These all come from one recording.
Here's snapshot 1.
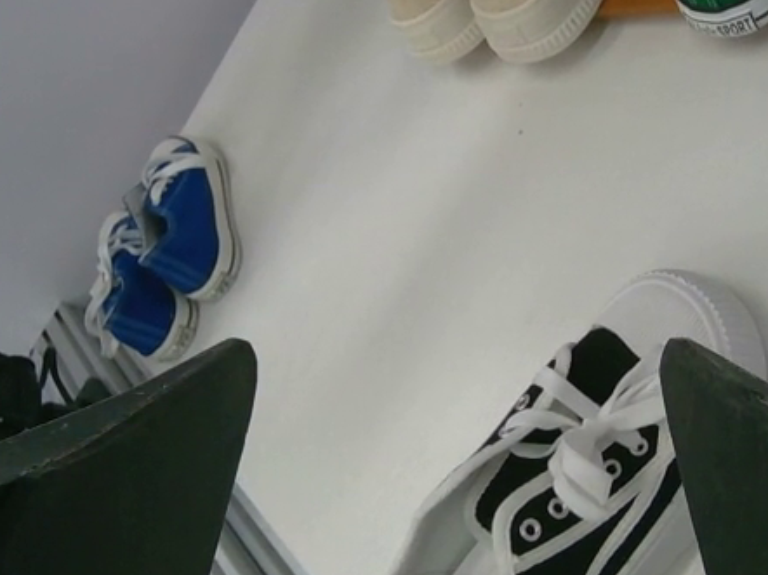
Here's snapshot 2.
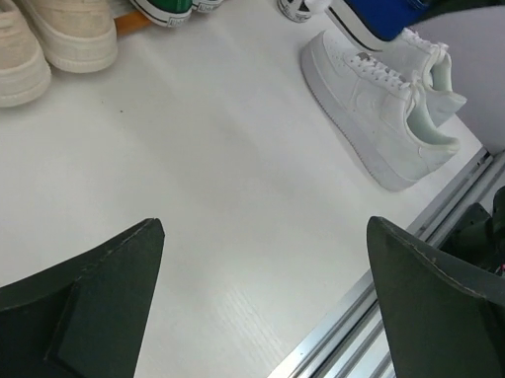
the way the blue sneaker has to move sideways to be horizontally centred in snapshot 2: left.
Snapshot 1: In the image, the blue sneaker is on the left.
